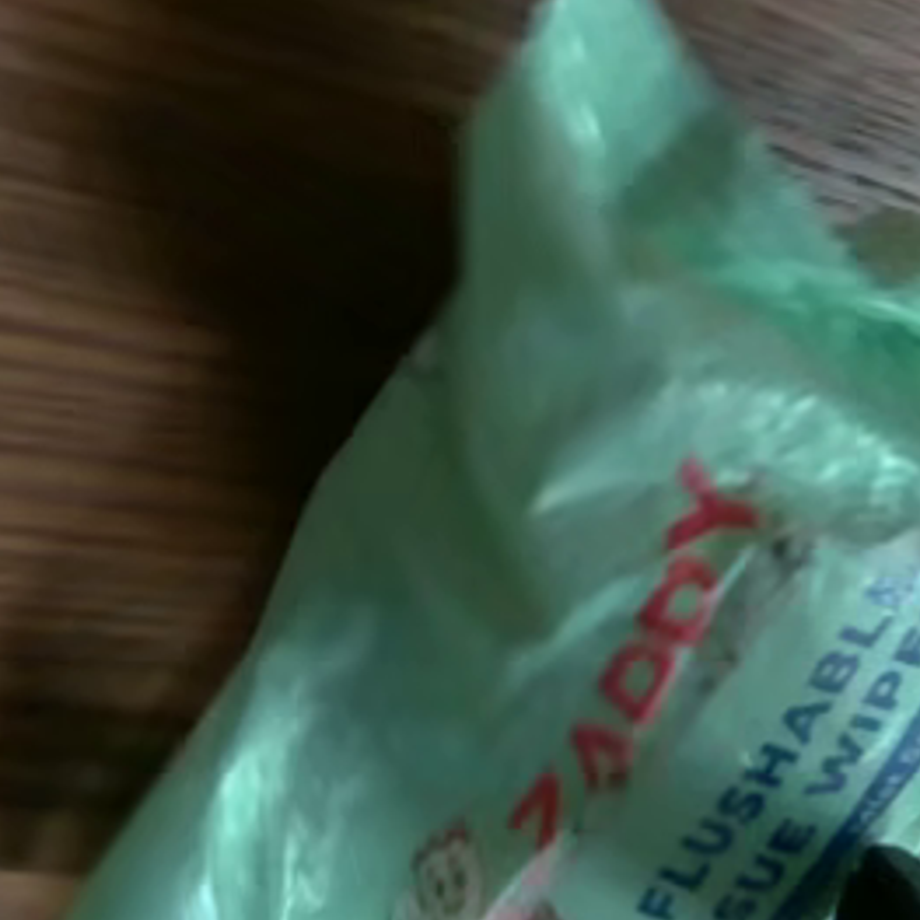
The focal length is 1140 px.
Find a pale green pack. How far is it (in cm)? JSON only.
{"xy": [725, 543], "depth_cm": 8.2}
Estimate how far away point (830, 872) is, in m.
0.094
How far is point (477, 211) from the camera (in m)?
0.085
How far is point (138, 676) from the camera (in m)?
0.102
